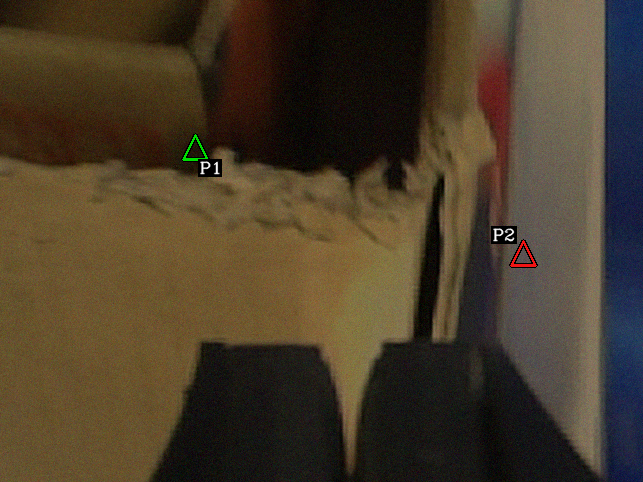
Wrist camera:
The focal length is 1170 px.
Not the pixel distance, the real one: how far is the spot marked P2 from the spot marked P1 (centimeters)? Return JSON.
{"value_cm": 15.9}
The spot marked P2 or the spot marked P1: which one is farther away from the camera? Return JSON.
{"value": "spot marked P2"}
